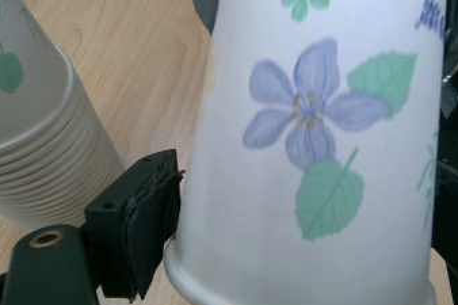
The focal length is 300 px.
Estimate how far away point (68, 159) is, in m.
0.142
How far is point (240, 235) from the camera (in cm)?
6.0
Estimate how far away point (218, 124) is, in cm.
6.2
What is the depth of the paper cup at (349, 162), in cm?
6.2
